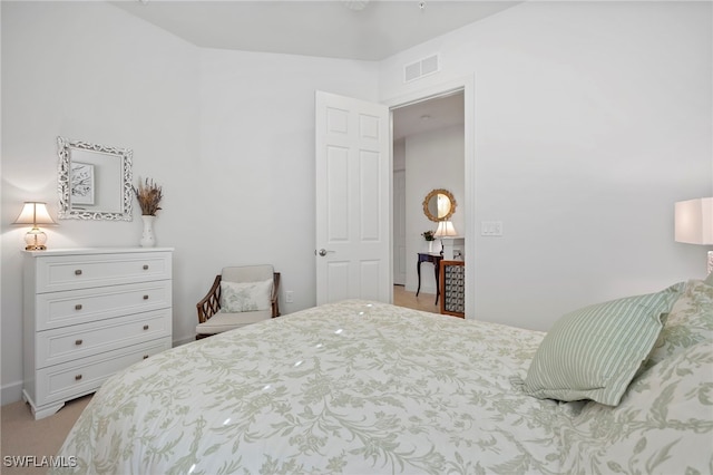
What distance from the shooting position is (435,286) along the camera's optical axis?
5594 mm

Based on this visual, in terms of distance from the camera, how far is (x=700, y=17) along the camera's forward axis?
1.91 metres

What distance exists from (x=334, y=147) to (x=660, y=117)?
2.32 m

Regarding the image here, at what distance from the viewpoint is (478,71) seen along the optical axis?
274cm

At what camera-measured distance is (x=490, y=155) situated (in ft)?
8.80

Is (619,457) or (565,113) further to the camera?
(565,113)

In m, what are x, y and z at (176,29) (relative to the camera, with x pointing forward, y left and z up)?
(2.84, 1.62, 1.87)

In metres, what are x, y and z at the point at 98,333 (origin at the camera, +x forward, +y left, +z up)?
(2.09, 1.71, -0.64)

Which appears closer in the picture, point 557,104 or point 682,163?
point 682,163

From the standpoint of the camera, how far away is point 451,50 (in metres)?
2.89

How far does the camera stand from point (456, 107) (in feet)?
14.5

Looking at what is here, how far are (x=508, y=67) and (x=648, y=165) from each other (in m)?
1.25

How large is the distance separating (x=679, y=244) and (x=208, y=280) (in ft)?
12.1

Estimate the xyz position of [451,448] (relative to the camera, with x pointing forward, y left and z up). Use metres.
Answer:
(0.65, -0.20, -0.43)

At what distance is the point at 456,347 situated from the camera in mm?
1224

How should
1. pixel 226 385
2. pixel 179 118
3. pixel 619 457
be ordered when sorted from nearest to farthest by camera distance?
1. pixel 619 457
2. pixel 226 385
3. pixel 179 118

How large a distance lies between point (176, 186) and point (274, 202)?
901 mm

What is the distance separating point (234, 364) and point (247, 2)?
9.00 ft

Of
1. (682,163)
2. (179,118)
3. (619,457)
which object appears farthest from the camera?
(179,118)

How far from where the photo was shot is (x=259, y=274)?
3078mm

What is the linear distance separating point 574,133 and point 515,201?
2.01 ft

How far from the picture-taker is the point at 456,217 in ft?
17.4
